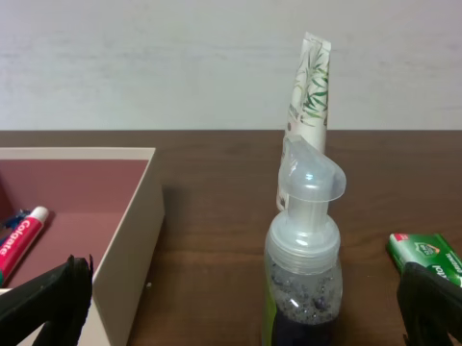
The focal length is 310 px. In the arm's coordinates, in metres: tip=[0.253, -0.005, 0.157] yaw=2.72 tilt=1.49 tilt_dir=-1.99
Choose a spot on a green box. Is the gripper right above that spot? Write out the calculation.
Green box: pixel (424, 249)
Where the gripper would land: below the picture
Gap right in the picture ~ 0.170 m
Gap up in the picture ~ 0.162 m
Picture right, in the arm's axes = (cos(yaw), sin(yaw)) = (cos(2.72), sin(2.72)) = (-0.912, 0.409)
Picture up, in the arm's axes = (-sin(yaw), cos(yaw)) = (-0.409, -0.912)
Move = gap right * picture right + gap up * picture up = 0.170 * (-0.912, 0.409) + 0.162 * (-0.409, -0.912) = (-0.221, -0.078) m
Target = tip + move = (0.253, -0.005) + (-0.221, -0.078) = (0.032, -0.083) m
Length of the move = sqrt((-0.221)**2 + (-0.078)**2) = 0.234 m
Lined up (within 0.02 m)? 0.234 >= 0.02, so no
